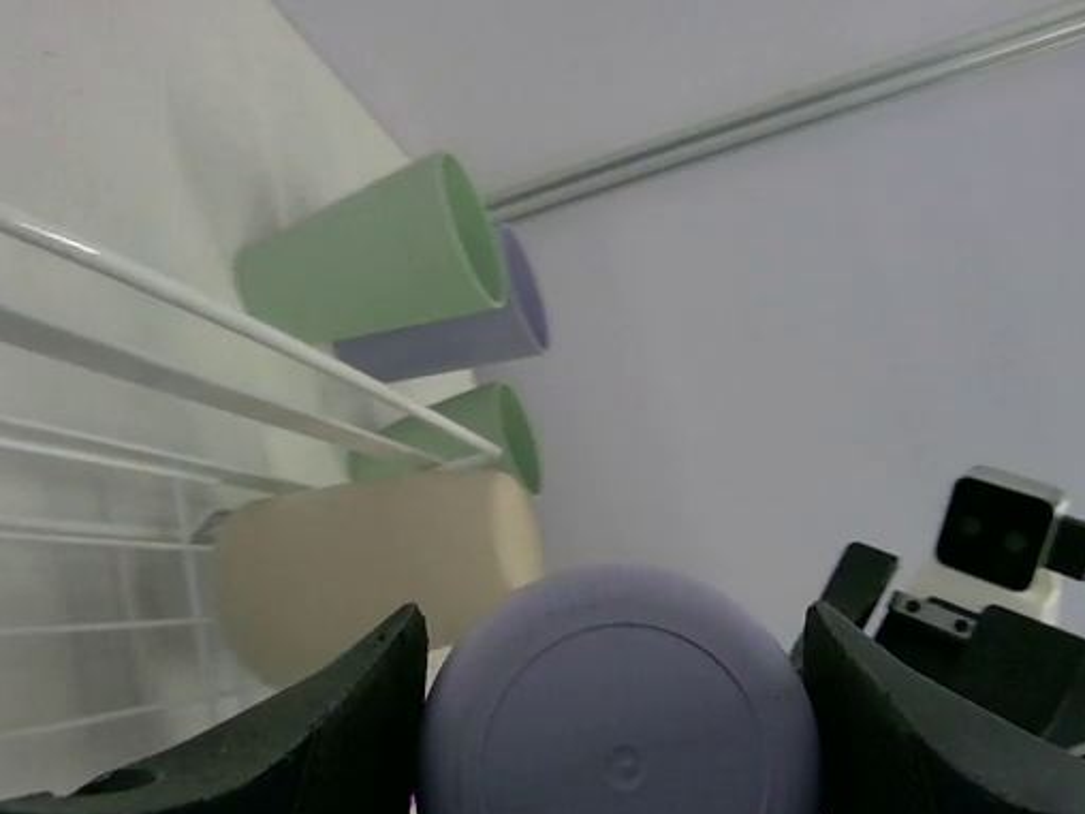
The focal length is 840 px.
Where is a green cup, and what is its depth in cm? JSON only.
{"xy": [402, 255], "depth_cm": 42.6}
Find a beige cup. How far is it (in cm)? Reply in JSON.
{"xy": [321, 565], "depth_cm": 29.7}
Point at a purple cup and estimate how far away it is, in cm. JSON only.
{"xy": [511, 332], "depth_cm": 52.5}
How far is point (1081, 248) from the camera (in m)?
0.795
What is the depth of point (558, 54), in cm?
71.2
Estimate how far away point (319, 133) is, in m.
0.610
